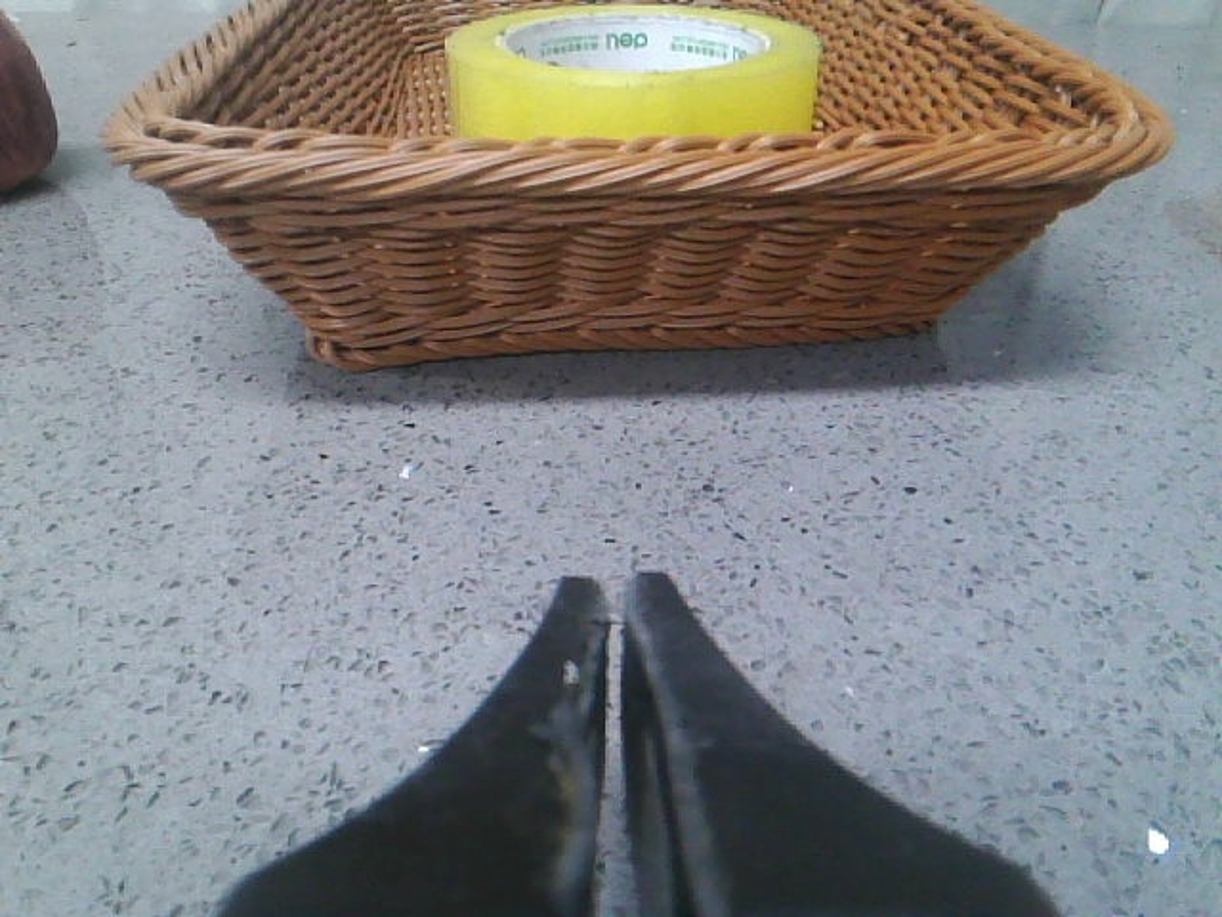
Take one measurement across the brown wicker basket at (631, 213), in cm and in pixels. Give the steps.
Physical size: about 20.1 cm
Edges: (155, 184), (1104, 184)
Size in pixels = 1104 - 155 = 949 px
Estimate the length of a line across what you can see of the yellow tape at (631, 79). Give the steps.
Physical size: about 10.4 cm
Edges: (447, 72), (818, 72)
Size in pixels = 818 - 447 = 371 px
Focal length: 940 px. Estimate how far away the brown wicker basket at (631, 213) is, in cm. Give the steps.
Depth = focal length * physical size / size in pixels = 940 * 20.1 / 949 = 19.9 cm
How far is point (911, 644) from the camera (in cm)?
17.5
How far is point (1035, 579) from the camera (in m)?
0.189
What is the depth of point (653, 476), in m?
0.214
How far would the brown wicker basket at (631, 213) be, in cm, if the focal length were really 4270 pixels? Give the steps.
Depth = focal length * physical size / size in pixels = 4270 * 20.1 / 949 = 90.4 cm
